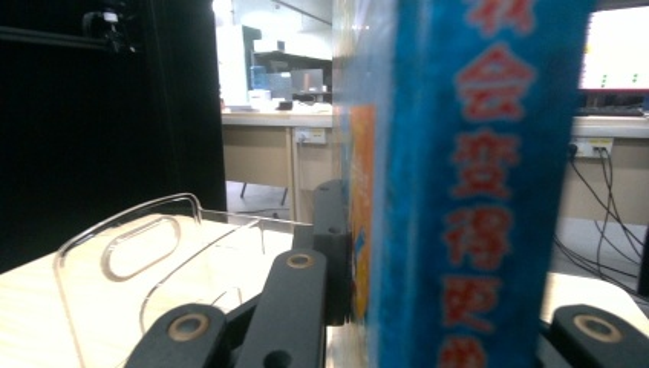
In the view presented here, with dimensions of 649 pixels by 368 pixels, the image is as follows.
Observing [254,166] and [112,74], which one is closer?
[112,74]

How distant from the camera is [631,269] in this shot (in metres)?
1.318

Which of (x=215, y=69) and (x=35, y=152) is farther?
(x=215, y=69)

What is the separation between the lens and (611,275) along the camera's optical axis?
53.24 inches

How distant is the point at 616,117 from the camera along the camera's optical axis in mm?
1281

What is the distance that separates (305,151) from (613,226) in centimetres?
133.8

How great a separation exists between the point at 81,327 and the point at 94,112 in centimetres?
132.7

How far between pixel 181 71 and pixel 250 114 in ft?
1.335

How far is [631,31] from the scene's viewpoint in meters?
1.345

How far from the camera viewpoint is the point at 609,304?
0.378 meters

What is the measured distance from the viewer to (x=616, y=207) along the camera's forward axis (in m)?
1.269

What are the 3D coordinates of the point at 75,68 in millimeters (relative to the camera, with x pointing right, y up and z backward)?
(-912, 425, -1213)

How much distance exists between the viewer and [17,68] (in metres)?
1.055

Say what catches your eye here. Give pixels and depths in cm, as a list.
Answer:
- rack (144, 246): 28.3 cm

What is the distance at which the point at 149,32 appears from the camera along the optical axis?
138.4cm

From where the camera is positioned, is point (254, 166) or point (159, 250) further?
point (254, 166)

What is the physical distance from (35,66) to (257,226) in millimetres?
1273

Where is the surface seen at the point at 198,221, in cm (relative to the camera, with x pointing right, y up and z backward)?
(-12.3, -3.7, -32.6)
